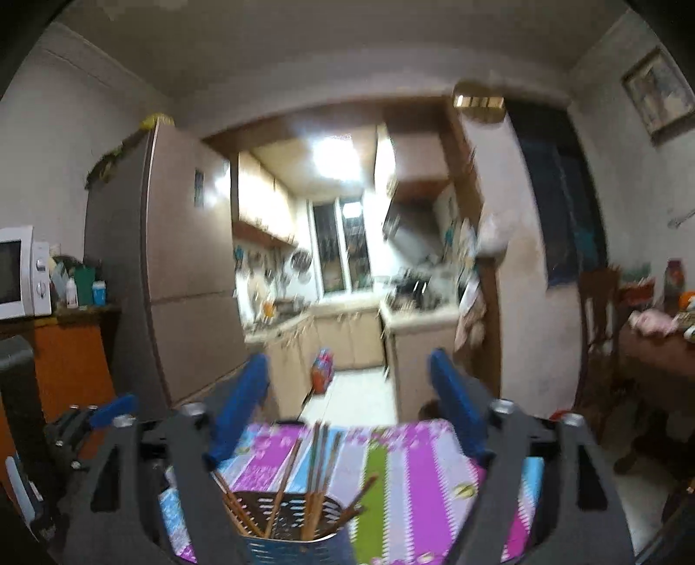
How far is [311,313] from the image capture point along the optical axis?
304.7 centimetres

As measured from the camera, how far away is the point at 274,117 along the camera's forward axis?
1.301 m

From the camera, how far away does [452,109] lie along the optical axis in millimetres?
1226

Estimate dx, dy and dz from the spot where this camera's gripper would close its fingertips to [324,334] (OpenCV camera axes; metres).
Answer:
(-0.288, 0.502, 2.928)

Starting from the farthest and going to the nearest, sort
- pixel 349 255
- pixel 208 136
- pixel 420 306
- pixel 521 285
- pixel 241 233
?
pixel 349 255, pixel 241 233, pixel 420 306, pixel 208 136, pixel 521 285

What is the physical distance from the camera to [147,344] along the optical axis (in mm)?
696

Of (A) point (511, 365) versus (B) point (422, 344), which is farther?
(B) point (422, 344)

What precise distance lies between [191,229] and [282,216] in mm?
2072

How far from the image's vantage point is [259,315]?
2.752 m

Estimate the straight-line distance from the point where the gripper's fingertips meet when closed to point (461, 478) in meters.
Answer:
0.411

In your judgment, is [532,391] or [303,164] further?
[303,164]

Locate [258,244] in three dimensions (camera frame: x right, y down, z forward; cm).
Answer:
(-104.9, -49.9, 292.0)

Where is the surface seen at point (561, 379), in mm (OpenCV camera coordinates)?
(1359, 589, 1223)

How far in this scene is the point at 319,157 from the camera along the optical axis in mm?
2436

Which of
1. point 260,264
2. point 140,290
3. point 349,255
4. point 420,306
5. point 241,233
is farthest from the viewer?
point 349,255

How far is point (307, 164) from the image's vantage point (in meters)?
2.544

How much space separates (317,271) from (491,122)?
2808mm

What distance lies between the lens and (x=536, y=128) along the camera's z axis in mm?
1273

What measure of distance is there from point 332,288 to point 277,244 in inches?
37.99

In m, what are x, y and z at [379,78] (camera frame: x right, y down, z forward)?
(0.186, -1.279, 1.251)

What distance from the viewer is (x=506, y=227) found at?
1224 millimetres

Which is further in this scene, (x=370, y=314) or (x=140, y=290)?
(x=370, y=314)

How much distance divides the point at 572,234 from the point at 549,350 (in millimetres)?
781

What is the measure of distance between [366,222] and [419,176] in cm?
200.9

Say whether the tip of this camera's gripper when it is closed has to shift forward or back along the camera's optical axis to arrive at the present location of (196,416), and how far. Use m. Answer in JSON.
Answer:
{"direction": "back", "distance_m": 0.052}

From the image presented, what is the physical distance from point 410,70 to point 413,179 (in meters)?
0.759

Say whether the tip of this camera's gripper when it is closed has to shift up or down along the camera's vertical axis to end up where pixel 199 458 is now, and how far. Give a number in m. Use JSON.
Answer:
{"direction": "down", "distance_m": 0.017}
